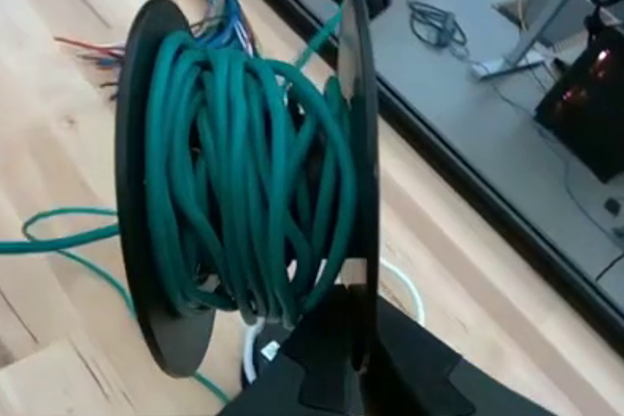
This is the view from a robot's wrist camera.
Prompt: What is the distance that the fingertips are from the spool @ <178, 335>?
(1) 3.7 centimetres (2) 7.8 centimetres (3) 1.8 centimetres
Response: 1

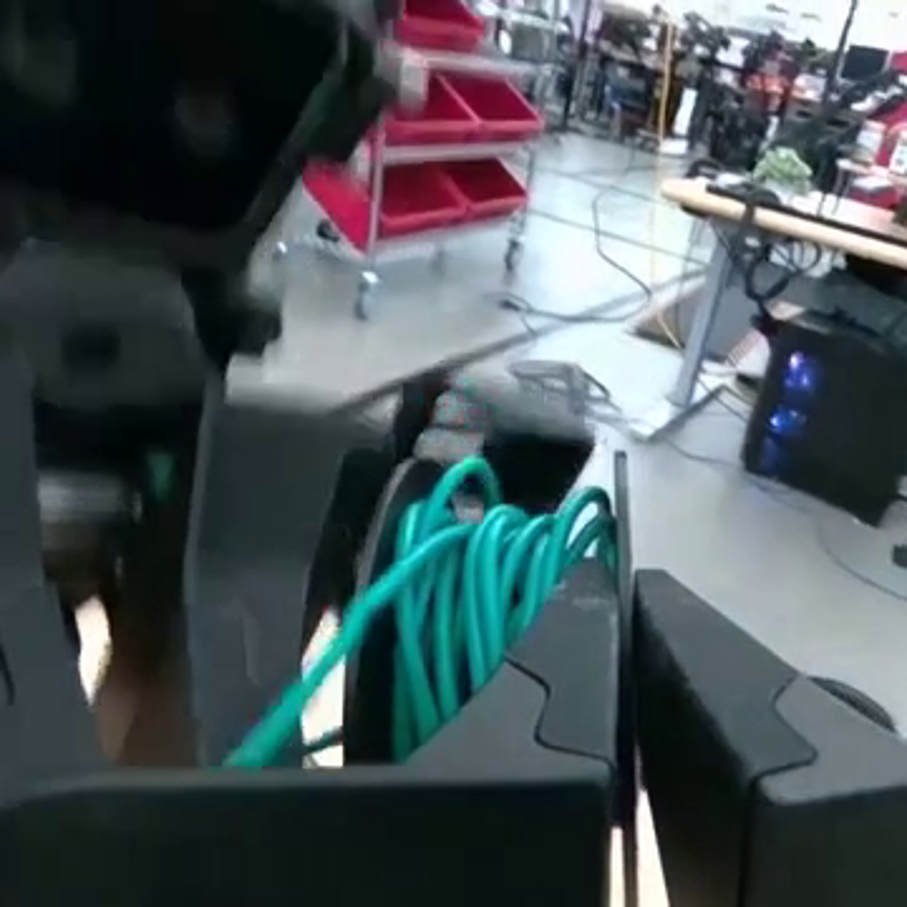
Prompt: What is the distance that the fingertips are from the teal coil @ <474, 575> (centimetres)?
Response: 2.1 centimetres

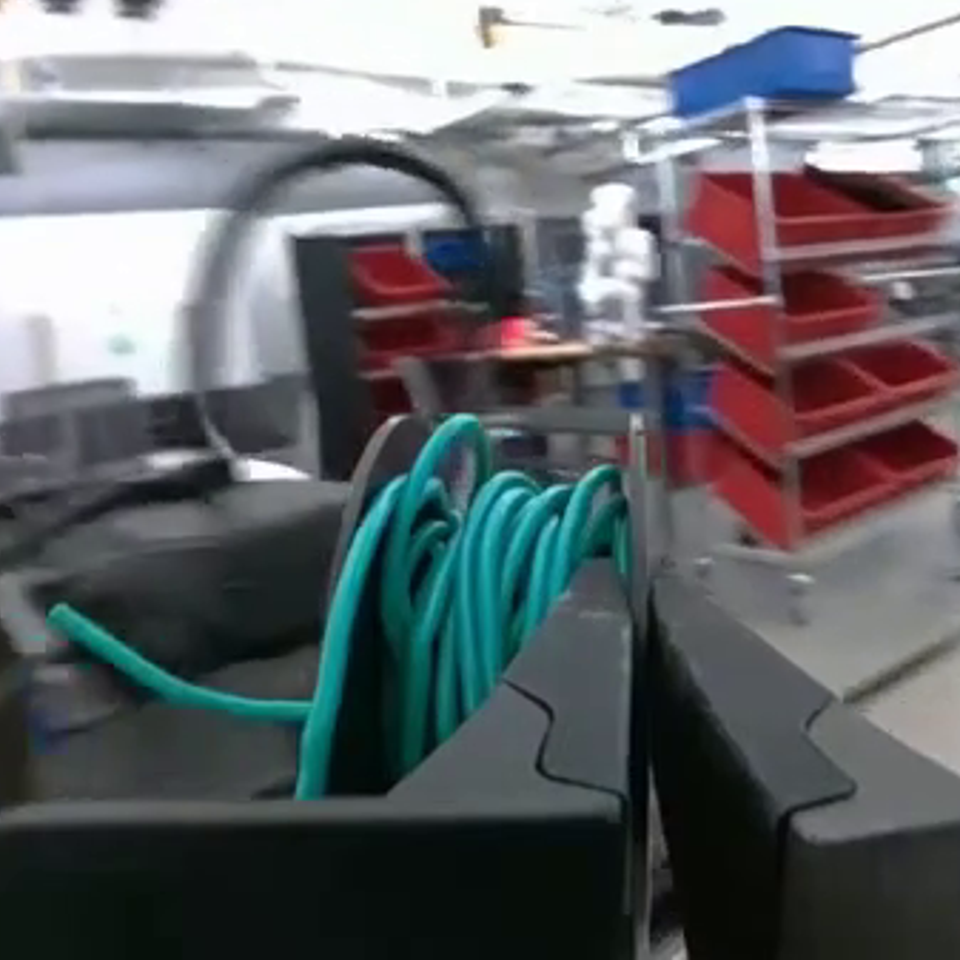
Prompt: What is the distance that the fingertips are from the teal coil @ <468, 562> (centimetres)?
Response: 2.1 centimetres

